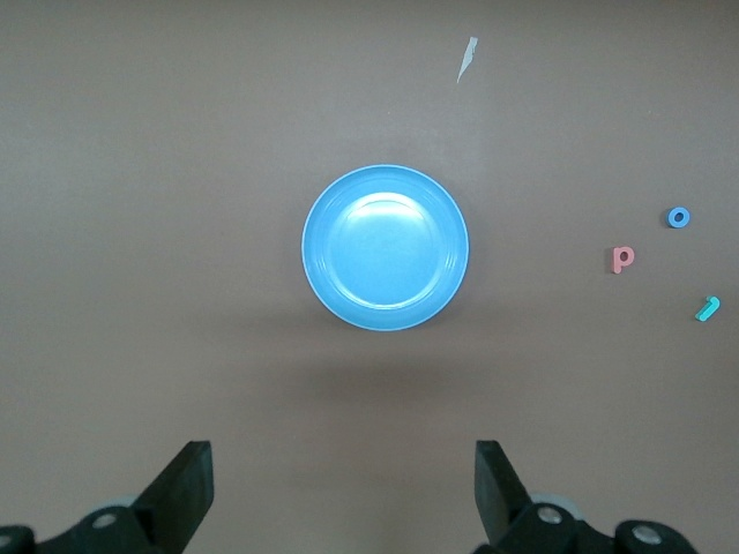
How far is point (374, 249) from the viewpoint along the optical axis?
54.6 centimetres

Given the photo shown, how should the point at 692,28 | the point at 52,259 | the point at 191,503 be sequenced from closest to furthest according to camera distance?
the point at 191,503, the point at 692,28, the point at 52,259

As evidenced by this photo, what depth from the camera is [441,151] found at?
0.54 m

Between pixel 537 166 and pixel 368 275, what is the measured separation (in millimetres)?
241

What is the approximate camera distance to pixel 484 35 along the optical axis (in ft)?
1.70

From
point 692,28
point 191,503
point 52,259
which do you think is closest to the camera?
point 191,503

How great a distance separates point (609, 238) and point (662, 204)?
74 mm

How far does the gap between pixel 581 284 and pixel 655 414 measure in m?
0.20

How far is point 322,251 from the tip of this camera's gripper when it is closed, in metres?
0.39

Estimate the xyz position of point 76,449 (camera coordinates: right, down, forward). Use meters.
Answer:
(-0.396, 0.224, 0.593)

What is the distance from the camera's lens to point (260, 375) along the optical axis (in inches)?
22.57

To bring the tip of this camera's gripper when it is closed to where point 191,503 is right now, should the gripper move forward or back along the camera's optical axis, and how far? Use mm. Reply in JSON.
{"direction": "back", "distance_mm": 31}

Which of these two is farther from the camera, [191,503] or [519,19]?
[519,19]

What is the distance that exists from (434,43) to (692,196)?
360 millimetres

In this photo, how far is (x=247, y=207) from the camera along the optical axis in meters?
0.55

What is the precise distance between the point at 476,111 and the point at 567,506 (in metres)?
0.52

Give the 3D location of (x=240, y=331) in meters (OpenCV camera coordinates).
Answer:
(-0.168, 0.063, 0.568)

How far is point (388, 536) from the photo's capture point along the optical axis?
0.60 m

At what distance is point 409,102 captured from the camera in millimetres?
529

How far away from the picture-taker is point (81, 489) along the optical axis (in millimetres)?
600

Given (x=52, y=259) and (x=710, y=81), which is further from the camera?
(x=52, y=259)

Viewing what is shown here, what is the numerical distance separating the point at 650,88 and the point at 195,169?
55.0 centimetres

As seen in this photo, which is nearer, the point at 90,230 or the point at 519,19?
the point at 519,19

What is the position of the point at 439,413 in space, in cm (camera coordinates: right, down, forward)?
(8.5, 16.9, 57.4)

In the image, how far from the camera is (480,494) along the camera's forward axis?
14.1cm

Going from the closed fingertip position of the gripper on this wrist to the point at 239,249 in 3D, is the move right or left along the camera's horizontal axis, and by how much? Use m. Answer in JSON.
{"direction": "left", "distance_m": 0.155}

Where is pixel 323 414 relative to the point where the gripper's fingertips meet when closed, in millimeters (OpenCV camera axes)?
(-53, 109, 413)
